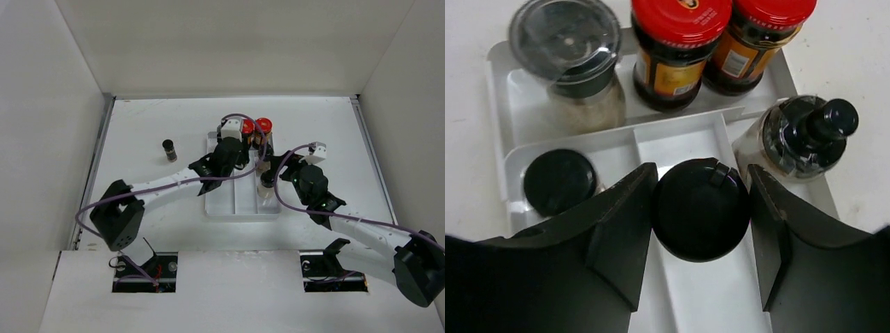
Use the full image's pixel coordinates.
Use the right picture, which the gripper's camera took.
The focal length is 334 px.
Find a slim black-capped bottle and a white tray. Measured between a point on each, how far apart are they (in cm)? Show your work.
Slim black-capped bottle: pixel (702, 211), depth ≈ 12.9 cm
White tray: pixel (501, 77), depth ≈ 29.6 cm
Difference in the image plane ≈ 20.2 cm
Depth difference = 29.6 − 12.9 = 16.7 cm
Distance = √(difference in the image plane² + depth difference²) = √(20.2² + 16.7²) = 26.2 cm
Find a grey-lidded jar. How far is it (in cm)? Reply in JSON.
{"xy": [565, 35], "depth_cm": 19.2}
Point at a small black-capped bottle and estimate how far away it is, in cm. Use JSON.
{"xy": [559, 181], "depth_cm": 19.1}
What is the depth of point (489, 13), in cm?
32.5
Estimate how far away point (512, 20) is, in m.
0.19
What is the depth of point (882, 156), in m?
0.37
